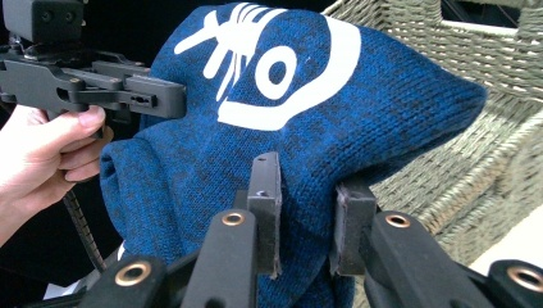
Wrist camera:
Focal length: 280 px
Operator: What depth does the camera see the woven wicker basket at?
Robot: about 14.2 centimetres
